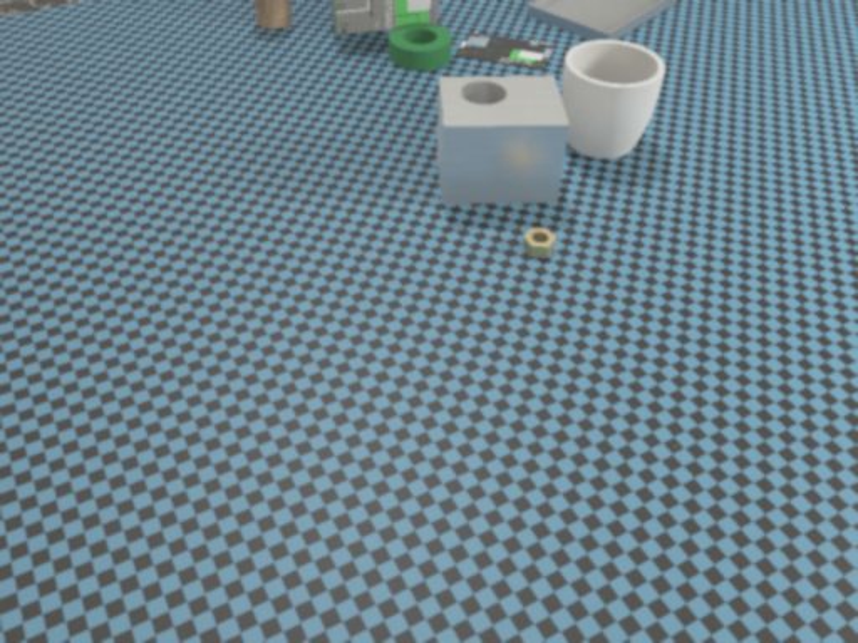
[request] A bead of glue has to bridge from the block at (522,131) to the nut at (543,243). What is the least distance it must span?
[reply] 43 millimetres
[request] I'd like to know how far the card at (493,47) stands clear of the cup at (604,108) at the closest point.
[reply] 91 millimetres
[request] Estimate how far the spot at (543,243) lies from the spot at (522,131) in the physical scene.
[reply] 80 millimetres
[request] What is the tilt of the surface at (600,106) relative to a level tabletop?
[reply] 88 deg
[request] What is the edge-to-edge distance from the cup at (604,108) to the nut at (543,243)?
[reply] 110 millimetres
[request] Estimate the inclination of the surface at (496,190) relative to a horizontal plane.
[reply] 90 deg
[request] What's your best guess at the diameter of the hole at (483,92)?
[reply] 34 millimetres
